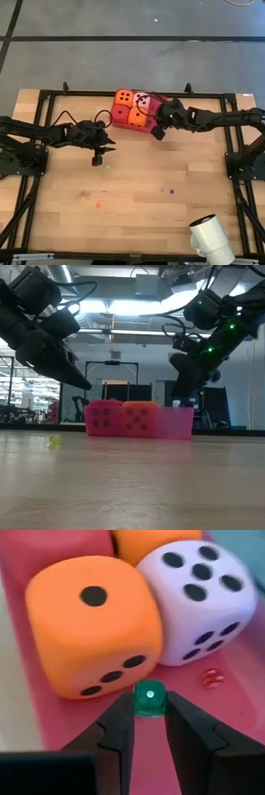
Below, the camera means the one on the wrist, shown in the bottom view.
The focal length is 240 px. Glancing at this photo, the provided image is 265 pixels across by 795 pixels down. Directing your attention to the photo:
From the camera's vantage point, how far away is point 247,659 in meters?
0.24

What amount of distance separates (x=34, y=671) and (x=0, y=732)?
0.05 meters

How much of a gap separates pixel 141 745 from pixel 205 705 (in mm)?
69

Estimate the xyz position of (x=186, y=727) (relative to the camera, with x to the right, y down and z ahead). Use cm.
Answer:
(1.7, 2.1, 7.6)

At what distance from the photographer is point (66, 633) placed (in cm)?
13.4

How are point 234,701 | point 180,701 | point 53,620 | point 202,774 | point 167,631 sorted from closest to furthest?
point 202,774 < point 180,701 < point 53,620 < point 167,631 < point 234,701

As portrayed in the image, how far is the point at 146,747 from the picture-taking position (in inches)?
7.53

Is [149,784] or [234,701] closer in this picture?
[149,784]

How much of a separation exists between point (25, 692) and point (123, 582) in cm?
12.1

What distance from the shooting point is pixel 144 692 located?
0.334 ft

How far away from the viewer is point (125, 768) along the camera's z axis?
0.239 ft

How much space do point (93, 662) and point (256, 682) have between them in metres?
0.17

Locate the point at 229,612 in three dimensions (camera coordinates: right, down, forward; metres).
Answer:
(0.068, -0.035, 0.168)

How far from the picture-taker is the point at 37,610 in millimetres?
139

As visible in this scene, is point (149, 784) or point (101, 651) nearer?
point (101, 651)

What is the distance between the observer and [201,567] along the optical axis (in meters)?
0.17

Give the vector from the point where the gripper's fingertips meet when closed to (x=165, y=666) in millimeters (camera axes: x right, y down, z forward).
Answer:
(23, -15, 117)

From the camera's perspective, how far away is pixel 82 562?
0.523ft

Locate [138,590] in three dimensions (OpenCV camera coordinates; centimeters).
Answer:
(0.4, -4.7, 15.5)

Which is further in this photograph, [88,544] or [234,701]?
[234,701]

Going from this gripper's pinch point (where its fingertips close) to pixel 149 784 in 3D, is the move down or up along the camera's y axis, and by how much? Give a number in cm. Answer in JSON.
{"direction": "down", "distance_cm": 7.4}

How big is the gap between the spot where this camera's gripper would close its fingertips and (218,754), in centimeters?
5.4

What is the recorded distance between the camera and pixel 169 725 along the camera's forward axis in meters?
0.10

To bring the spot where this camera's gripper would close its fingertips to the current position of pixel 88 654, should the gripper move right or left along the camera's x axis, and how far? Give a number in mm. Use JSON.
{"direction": "left", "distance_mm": 34}

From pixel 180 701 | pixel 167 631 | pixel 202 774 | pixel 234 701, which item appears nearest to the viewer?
pixel 202 774

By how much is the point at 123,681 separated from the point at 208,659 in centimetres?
9.4
